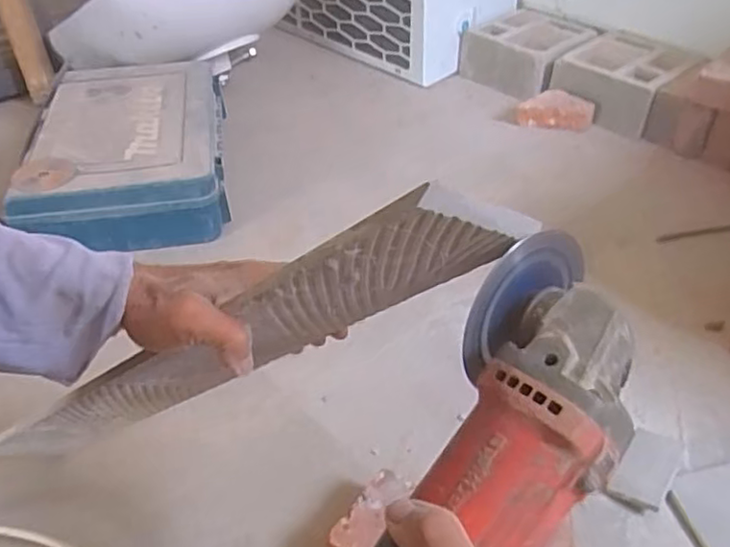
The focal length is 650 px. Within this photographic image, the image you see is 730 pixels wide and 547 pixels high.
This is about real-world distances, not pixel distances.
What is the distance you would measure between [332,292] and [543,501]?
0.15m

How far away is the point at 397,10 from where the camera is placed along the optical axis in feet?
4.40

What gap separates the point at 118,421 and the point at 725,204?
0.94 m

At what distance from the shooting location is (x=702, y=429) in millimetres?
728

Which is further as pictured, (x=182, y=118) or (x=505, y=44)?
(x=505, y=44)

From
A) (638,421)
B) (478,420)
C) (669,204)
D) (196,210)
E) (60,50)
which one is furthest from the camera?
(60,50)

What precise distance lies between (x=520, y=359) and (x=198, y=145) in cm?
76.6

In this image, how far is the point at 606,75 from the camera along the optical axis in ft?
3.99

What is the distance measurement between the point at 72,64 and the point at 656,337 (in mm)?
1074

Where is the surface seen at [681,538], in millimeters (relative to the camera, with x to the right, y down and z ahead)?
(301, 253, 634)

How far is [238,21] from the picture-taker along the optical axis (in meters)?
1.19

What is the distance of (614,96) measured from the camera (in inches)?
48.21

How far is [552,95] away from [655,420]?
728 mm

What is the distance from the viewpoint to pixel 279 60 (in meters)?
1.51

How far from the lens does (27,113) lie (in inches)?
51.03

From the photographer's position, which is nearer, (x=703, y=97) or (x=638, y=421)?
(x=638, y=421)

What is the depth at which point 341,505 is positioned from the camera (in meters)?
0.66

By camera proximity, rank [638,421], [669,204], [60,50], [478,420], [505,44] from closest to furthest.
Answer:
[478,420], [638,421], [669,204], [60,50], [505,44]

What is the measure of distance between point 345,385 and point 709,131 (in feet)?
2.56

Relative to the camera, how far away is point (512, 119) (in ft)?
4.04

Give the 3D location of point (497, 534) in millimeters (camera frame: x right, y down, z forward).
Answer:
(60, 119, 301)

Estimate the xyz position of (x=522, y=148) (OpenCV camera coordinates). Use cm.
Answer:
(28.1, -22.5, 117.9)

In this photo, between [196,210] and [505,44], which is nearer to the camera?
[196,210]
